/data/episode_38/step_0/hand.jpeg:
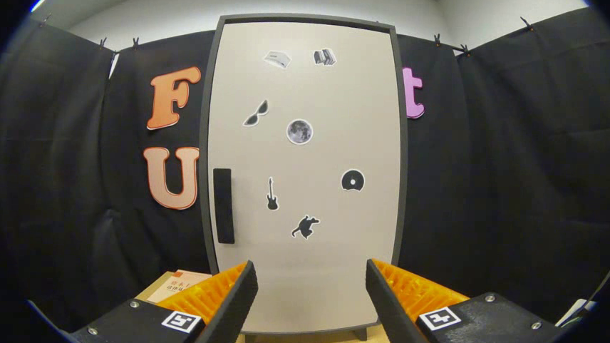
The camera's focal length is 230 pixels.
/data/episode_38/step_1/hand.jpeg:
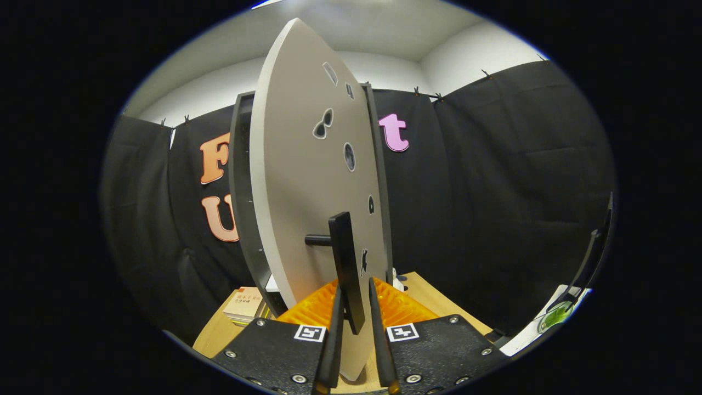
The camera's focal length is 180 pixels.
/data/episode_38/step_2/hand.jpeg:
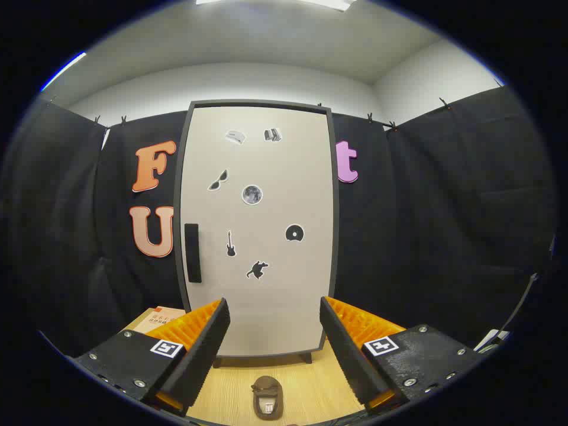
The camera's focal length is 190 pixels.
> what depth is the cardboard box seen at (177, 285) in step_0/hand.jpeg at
57.0 centimetres
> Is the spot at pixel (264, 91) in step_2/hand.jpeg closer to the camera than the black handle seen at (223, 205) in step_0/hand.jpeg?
no
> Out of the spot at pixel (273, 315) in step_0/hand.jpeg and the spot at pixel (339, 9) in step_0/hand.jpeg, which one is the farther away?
the spot at pixel (339, 9) in step_0/hand.jpeg
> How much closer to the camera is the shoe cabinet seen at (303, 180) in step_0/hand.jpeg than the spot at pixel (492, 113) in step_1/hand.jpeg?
19.4 centimetres
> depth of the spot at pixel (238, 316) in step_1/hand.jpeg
41.8 centimetres
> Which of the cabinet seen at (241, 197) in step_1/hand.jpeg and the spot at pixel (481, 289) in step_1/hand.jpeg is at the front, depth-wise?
the cabinet seen at (241, 197) in step_1/hand.jpeg
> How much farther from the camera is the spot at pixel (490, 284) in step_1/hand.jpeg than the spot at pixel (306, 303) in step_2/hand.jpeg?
29.9 centimetres
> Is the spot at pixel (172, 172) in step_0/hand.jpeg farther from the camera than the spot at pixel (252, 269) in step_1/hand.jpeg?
yes
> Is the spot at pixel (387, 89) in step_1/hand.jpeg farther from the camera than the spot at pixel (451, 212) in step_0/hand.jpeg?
no
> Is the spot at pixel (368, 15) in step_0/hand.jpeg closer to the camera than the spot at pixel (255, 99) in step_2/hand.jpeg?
no
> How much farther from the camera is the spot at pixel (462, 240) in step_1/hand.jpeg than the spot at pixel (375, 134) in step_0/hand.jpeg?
53.4 centimetres
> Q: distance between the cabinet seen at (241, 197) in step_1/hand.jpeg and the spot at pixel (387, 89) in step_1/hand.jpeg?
99.5 centimetres
